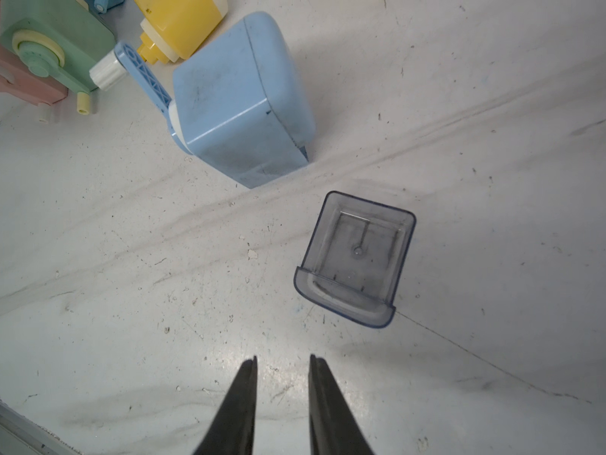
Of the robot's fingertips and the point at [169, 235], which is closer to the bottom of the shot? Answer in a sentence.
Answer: The robot's fingertips are closer to the bottom edge than the point at [169, 235].
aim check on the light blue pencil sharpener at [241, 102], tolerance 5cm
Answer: No
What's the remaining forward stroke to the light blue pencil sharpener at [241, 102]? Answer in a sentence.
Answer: The light blue pencil sharpener at [241, 102] is 7.2cm ahead.
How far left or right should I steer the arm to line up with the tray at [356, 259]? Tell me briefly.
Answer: Maybe 4.8cm to the right.
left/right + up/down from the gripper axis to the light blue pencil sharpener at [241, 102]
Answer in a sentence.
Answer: To line the gripper up with the light blue pencil sharpener at [241, 102] in its own frame, it should move 2.1cm to the left and 8.3cm up.
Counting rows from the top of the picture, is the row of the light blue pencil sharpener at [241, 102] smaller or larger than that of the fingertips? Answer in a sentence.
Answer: The row number is smaller for the light blue pencil sharpener at [241, 102].
